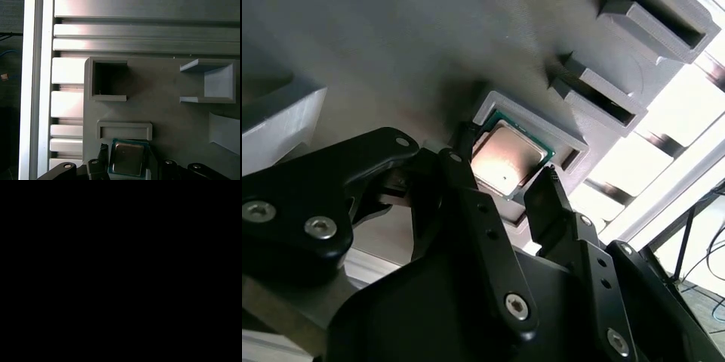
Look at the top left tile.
Operator: Does the spot at pixel (31, 147) lie beyond 40 centimetres of the camera? Return JSON.
Robot: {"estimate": false}
Operator: Does the empty square pocket seen at (109, 80) lie beyond 40 centimetres of the camera? Return JSON.
Robot: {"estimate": false}
Operator: Does the bracket seen at (210, 83) lie beyond 30 centimetres of the camera? Return JSON.
Robot: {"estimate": false}
Operator: Does the cpu seen at (127, 158) lie beyond 8.3 centimetres of the camera? Return JSON.
Robot: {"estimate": true}
Operator: Does the spot at pixel (151, 60) lie beyond 28 centimetres of the camera? Return JSON.
Robot: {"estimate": false}
Operator: Does the spot at pixel (150, 87) lie beyond 9 centimetres of the camera? Return JSON.
Robot: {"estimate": true}
Operator: Find the depth of the spot at pixel (53, 35). Answer in centimetres. Return JSON.
Robot: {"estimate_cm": 18.0}
Operator: Can you tell how far the spot at pixel (75, 152) is from the camera (centimetres)? Return JSON.
Robot: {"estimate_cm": 17.6}
